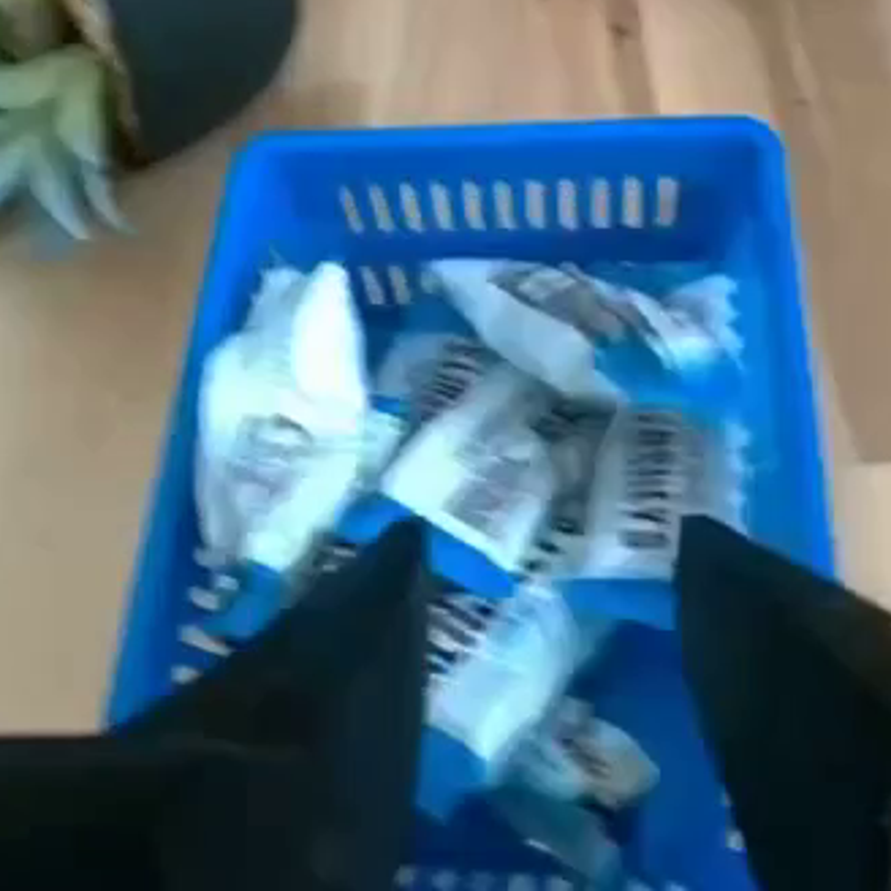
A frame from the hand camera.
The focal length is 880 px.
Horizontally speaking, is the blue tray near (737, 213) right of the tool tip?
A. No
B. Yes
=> B
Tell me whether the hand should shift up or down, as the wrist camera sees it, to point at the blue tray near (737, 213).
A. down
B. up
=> B
